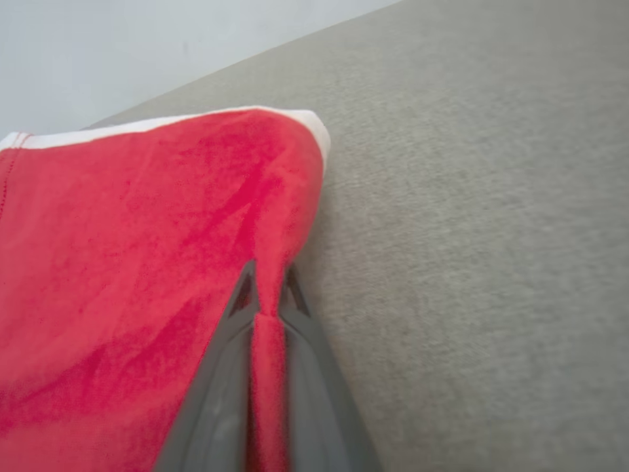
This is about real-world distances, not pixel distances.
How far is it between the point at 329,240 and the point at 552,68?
14.7 centimetres

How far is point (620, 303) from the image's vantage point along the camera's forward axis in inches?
3.97

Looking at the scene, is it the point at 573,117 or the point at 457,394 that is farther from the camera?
the point at 573,117

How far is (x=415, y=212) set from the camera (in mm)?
137

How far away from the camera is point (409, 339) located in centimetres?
10.8

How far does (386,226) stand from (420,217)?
14mm

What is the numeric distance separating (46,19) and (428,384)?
62.4 centimetres

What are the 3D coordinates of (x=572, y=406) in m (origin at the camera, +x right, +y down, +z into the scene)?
(0.071, 0.047, 0.089)

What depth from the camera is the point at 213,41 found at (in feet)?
1.549

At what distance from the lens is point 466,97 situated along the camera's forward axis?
0.174m

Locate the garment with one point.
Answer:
(125, 229)

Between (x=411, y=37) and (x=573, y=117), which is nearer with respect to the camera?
(x=573, y=117)

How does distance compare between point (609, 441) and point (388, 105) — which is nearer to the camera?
point (609, 441)

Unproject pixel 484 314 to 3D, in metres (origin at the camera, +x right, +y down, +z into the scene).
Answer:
(0.055, 0.026, 0.108)

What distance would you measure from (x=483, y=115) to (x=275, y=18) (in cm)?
41.5

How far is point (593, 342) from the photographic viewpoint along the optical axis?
97mm

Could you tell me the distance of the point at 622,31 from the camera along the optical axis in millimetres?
181

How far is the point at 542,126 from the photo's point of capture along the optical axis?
0.493ft
